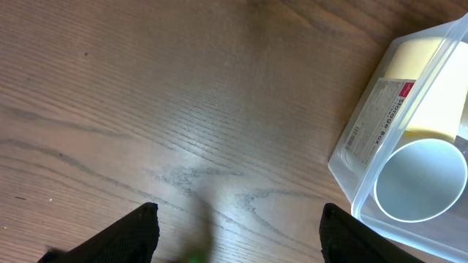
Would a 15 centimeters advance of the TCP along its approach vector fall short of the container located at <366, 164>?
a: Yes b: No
b
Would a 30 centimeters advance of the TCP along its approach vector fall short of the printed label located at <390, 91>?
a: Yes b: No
b
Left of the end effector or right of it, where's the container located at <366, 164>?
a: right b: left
a
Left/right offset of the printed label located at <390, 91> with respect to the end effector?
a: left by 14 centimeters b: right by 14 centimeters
b
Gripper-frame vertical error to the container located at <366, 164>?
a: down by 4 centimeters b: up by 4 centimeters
a
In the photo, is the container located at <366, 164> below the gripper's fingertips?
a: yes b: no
b
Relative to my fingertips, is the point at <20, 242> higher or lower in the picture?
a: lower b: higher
a
